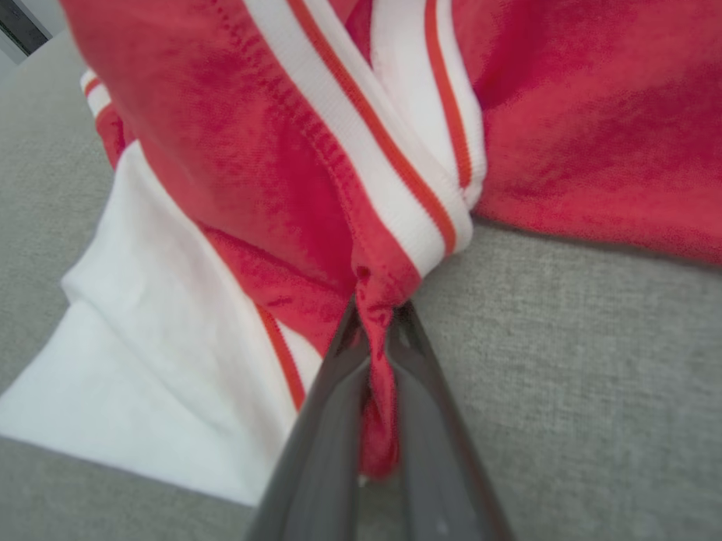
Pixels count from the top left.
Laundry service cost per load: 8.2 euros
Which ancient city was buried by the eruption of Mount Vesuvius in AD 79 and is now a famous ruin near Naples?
The city was Pompeii.

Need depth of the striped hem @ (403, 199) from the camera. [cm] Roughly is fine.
8 centimeters.

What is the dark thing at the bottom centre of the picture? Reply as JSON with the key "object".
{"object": "gripper jaws"}

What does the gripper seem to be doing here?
It seems to be pinching a piece of clothing, perhaps to lift or fold it.

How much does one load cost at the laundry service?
8.2 euros

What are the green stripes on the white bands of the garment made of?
The stripes on the white bands are red or orange-red, not green.

